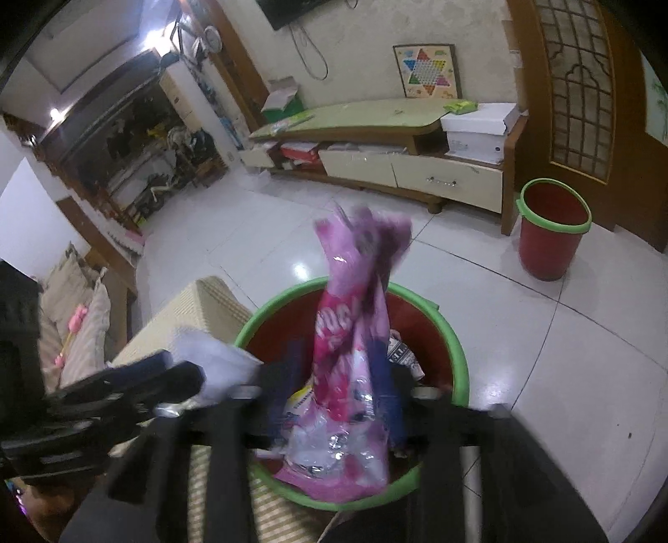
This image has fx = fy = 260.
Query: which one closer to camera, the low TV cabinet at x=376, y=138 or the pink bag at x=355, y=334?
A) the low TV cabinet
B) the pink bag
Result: B
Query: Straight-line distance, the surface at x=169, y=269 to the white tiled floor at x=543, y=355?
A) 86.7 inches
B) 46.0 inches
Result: A
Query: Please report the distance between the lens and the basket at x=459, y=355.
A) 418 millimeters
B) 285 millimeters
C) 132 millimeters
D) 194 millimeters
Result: D
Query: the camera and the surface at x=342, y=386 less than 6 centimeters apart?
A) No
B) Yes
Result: A
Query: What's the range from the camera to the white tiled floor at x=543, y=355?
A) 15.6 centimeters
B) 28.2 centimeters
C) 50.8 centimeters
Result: C
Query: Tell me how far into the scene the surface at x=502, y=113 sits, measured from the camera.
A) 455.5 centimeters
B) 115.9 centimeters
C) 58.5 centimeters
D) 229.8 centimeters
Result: C
